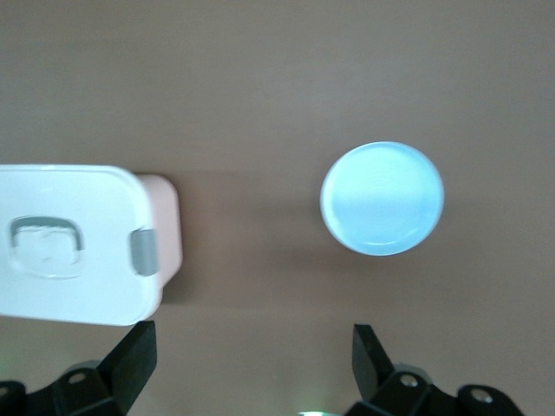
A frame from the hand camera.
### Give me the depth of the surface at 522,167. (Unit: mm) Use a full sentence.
The distance between the camera and the surface at 522,167 comes out to 507 millimeters.

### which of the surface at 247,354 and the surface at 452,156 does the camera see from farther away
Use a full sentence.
Comparing how far the surface at 247,354 and the surface at 452,156 are from the camera, the farther is the surface at 247,354.

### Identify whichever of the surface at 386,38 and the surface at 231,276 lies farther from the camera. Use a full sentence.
Depth comparison of the surface at 386,38 and the surface at 231,276: the farther is the surface at 231,276.

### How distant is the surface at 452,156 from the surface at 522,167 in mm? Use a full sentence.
Measured point to point, the surface at 522,167 and the surface at 452,156 are 104 millimeters apart.

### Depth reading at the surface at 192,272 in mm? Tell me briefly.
The scene depth at the surface at 192,272 is 638 millimeters.

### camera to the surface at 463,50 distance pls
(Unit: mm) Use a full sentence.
The distance from the camera to the surface at 463,50 is 488 millimeters.

